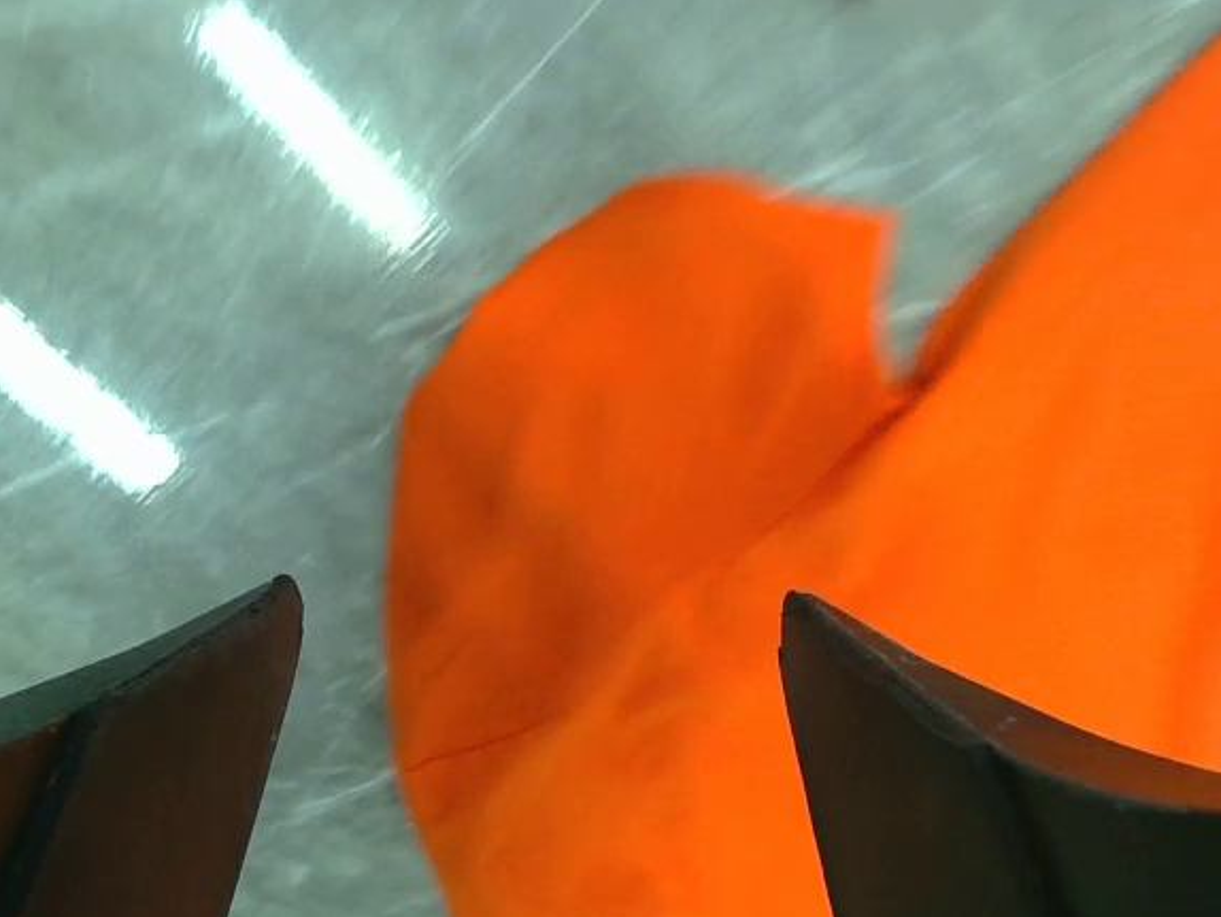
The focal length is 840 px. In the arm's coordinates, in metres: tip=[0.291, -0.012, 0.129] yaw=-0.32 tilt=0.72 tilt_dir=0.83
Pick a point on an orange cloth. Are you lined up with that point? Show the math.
Orange cloth: at (662, 437)
Going straight down, the gripper lands at: (426, 478)
Offset right in the image ≈ 0.077 m
Offset up in the image ≈ 0.011 m
Image right, in the arm's axes = (cos(yaw), sin(yaw)) = (cos(-0.32), sin(-0.32)) = (0.949, -0.315)
Image up, in the arm's axes = (-sin(yaw), cos(yaw)) = (0.315, 0.949)
Move = offset right · image right + offset up · image up = 0.077 · (0.949, -0.315) + 0.011 · (0.315, 0.949) = (0.077, -0.014) m
Target = tip + move = (0.291, -0.012) + (0.077, -0.014) = (0.368, -0.026) m
Length of the move = √(0.077² + (-0.014)²) = 0.078 m
Lined up (within 0.02 m)? 0.078 ≥ 0.02, so no
